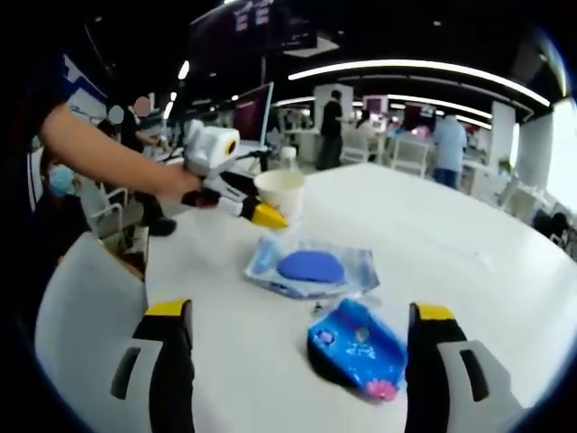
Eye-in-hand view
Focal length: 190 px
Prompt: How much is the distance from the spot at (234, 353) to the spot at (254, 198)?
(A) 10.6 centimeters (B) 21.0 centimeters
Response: (B)

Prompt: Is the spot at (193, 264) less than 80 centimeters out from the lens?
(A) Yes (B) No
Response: (A)

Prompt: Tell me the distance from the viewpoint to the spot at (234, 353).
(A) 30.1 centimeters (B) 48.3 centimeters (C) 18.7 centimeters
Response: (C)

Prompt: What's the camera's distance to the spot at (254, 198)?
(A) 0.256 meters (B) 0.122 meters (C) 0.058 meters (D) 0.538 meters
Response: (A)

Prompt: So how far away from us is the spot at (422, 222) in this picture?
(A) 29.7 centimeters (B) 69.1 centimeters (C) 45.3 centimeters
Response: (C)

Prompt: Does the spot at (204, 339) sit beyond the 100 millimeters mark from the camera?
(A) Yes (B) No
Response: (A)

